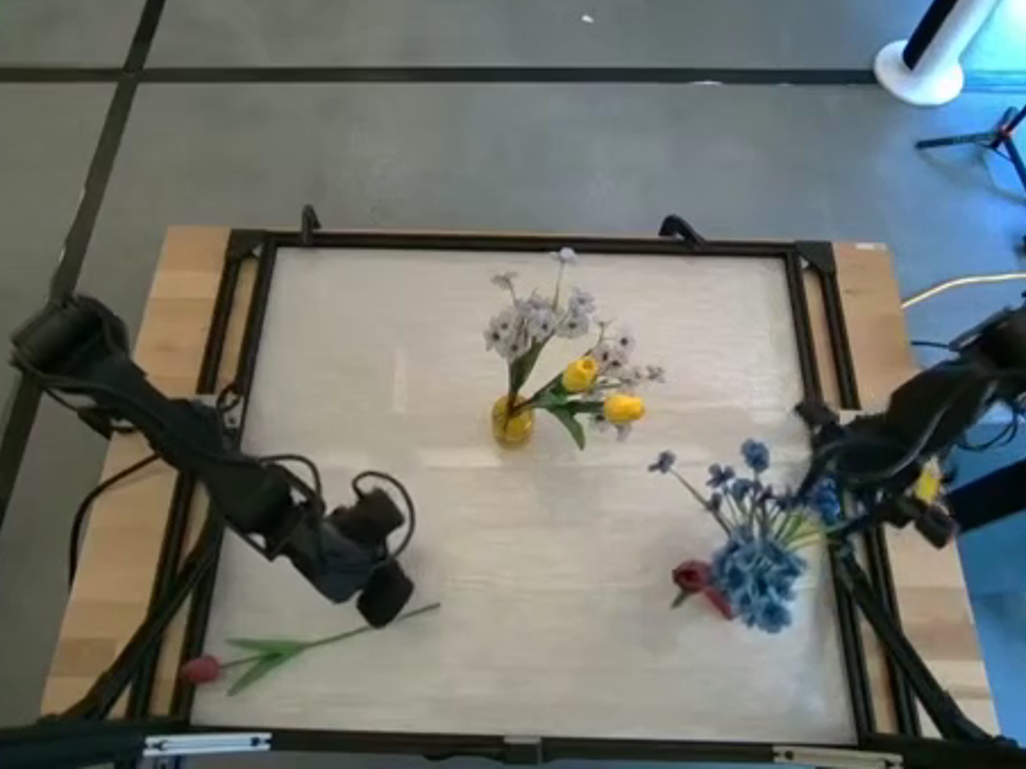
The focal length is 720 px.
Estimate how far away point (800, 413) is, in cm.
72.5
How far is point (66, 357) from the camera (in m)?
0.699
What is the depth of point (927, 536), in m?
0.654
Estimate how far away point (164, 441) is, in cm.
69.7
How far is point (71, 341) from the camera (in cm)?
69.6
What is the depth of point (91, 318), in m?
0.703
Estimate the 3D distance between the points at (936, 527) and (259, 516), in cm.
64.6
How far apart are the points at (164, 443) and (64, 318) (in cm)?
15.2
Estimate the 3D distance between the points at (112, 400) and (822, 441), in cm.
68.5
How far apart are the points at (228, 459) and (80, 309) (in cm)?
20.4
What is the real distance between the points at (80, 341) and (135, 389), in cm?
8.2
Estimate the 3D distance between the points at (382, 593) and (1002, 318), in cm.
66.4
